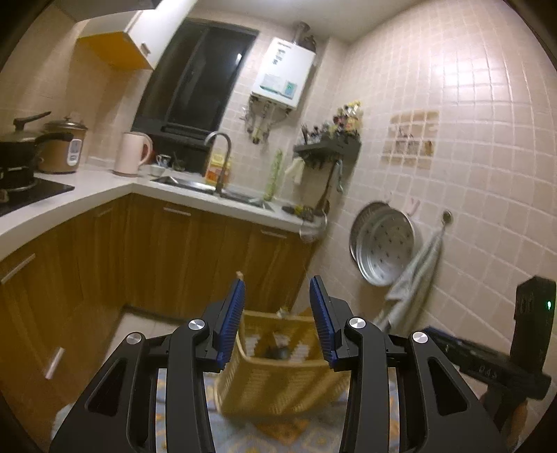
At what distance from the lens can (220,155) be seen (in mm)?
1399

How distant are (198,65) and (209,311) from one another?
185.5cm

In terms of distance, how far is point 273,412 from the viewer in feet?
0.679

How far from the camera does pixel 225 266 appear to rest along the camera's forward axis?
3.613 ft

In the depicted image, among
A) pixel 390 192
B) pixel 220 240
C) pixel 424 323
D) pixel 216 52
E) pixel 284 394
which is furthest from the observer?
pixel 216 52

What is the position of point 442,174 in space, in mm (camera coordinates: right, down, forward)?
(514, -177, 511)

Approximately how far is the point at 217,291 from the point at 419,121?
1.281 meters

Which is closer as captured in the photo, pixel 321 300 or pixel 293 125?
pixel 321 300

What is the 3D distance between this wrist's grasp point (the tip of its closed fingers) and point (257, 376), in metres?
0.112

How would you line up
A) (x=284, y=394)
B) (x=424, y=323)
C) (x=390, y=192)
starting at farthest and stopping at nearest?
(x=390, y=192)
(x=424, y=323)
(x=284, y=394)

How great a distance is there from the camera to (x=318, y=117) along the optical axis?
136.7 cm

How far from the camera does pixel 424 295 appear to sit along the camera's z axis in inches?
18.95

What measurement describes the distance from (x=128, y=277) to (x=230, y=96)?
1.392 metres

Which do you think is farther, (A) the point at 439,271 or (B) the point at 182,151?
(B) the point at 182,151

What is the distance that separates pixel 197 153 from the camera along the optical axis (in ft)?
4.739

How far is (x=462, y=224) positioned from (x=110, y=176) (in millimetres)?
1417

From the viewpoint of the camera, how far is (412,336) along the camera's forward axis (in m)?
0.066

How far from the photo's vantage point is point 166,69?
1.163 m

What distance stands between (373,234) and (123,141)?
128.7 centimetres

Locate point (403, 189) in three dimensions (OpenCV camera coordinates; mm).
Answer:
(453, -150, 672)

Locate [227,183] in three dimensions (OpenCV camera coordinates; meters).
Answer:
(-0.379, -0.351, 1.510)

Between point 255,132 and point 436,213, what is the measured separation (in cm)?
130.9

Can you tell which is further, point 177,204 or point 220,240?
point 220,240

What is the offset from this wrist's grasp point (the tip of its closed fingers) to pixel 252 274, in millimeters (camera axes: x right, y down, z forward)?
(-146, 201, 1024)

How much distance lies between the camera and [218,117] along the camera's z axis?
1378 mm

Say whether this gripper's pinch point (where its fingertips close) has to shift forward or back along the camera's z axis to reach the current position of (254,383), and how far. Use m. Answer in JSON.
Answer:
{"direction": "forward", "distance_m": 0.042}

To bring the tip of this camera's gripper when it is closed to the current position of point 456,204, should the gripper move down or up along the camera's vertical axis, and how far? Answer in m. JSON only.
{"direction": "up", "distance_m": 0.112}
